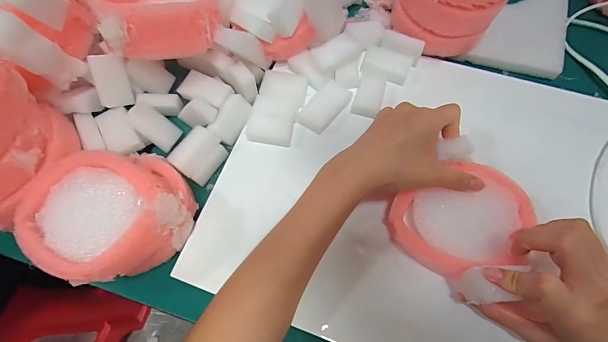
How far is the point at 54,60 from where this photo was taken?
0.280m

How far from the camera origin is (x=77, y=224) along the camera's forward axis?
0.244 m

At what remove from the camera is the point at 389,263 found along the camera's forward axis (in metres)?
0.274

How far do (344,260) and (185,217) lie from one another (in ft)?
0.444

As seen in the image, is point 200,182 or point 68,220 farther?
point 200,182

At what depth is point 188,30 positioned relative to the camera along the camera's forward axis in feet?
0.901

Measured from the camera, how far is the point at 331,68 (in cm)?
32.4

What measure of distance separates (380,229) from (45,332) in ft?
2.607

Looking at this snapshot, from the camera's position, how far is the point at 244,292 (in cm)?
22.4

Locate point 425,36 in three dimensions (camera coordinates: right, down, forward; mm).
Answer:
(123, -136, 330)

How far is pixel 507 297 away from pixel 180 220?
0.239 meters

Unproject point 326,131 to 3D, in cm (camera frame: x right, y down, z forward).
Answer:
(2.3, -3.9, 32.5)

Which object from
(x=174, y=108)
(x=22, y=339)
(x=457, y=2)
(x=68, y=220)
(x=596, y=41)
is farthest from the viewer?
(x=22, y=339)

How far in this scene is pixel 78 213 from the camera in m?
0.247

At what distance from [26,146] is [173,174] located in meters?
0.109

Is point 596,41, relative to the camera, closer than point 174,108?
No

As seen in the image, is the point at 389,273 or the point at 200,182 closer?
the point at 389,273

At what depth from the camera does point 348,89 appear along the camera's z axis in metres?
0.327

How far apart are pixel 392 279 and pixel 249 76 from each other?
22.6cm

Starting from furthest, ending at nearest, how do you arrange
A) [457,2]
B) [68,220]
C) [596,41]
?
[596,41], [457,2], [68,220]

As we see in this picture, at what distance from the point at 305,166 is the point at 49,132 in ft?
0.720

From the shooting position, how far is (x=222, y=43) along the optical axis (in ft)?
0.970

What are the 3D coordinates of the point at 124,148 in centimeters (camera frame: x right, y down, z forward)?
(-16.5, -2.0, 30.0)
